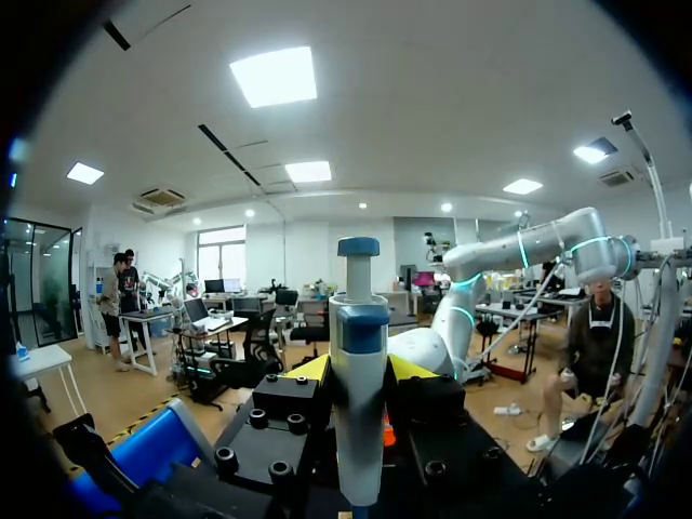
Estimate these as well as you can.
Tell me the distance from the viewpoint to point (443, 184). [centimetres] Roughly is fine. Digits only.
363
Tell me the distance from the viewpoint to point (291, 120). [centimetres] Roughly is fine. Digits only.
181
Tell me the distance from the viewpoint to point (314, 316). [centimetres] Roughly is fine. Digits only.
302
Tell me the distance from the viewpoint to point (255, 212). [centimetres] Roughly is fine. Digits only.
435
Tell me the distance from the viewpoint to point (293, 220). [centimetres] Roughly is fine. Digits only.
528
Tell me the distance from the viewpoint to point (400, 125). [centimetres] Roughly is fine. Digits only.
202
